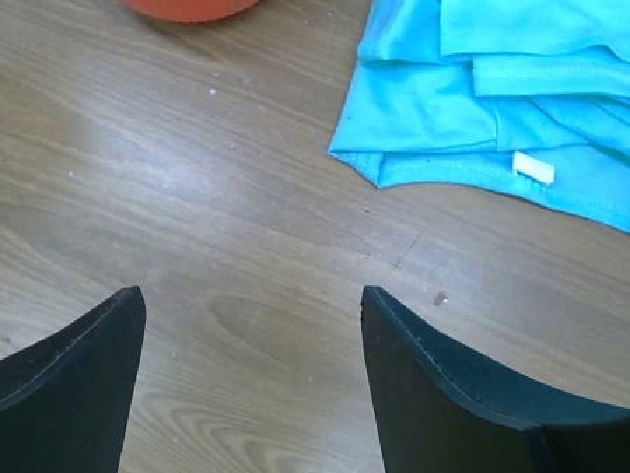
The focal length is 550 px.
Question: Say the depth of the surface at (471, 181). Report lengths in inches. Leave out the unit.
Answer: 13.1

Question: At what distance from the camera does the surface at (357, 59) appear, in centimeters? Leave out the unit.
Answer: 33.0

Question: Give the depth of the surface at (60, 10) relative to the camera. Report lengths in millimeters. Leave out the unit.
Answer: 344

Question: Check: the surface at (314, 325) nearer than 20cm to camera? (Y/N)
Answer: N

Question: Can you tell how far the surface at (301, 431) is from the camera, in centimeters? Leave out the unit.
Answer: 32.5

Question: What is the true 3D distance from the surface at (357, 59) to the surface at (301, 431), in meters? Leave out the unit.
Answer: 0.223

